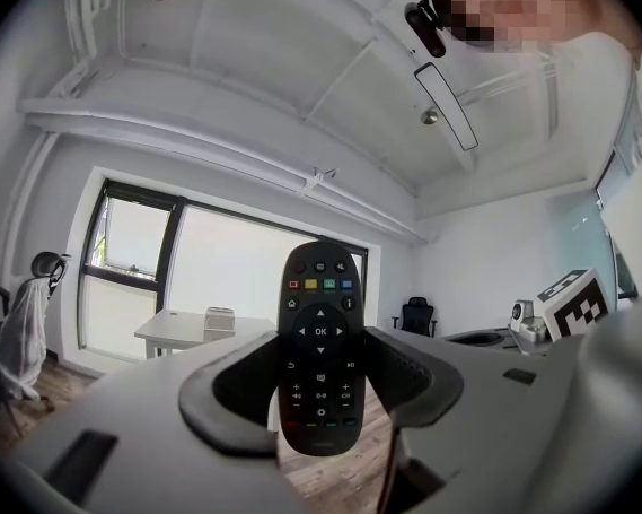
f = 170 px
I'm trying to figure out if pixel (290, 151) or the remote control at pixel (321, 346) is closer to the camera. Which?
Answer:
remote control at pixel (321, 346)
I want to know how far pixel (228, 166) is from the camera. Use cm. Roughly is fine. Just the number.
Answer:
118
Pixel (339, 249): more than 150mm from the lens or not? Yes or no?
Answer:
no
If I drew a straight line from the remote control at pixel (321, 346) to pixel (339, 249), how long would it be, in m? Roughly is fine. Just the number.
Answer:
0.06
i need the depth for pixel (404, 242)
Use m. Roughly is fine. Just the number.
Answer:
2.90
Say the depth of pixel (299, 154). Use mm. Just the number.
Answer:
1687
